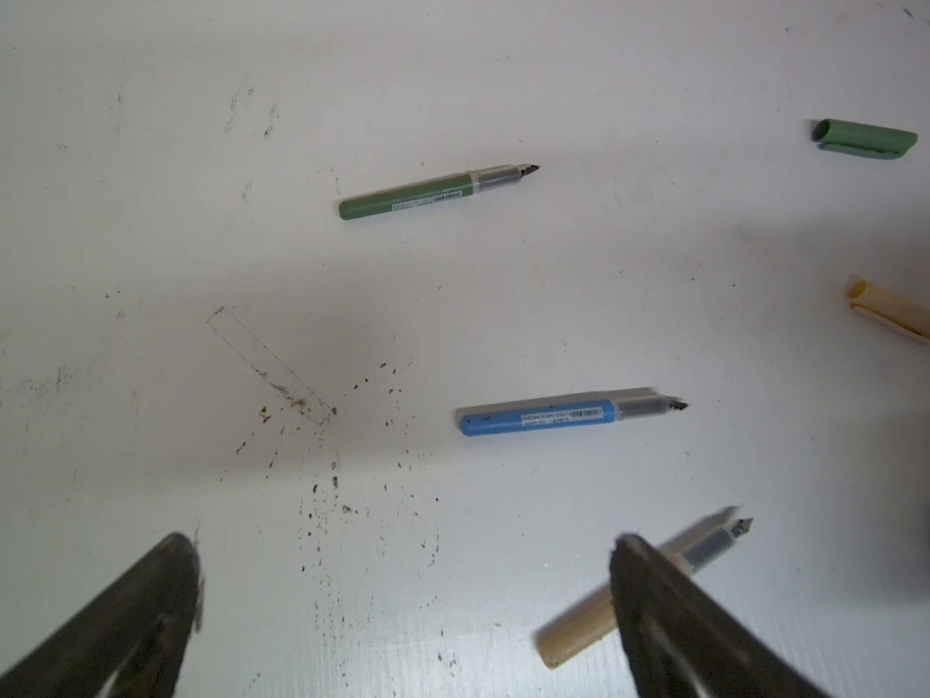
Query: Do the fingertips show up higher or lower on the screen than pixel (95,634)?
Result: higher
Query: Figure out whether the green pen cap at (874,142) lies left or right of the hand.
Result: right
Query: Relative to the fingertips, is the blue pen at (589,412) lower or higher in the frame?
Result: higher
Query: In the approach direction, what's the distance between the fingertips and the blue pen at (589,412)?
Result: ~11.3 cm
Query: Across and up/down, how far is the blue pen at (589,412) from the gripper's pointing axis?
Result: right by 9.7 cm, then down by 5.1 cm
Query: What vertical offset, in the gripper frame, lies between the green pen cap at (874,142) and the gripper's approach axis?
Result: up by 6.2 cm
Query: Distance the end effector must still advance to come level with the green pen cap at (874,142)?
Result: ~22.1 cm
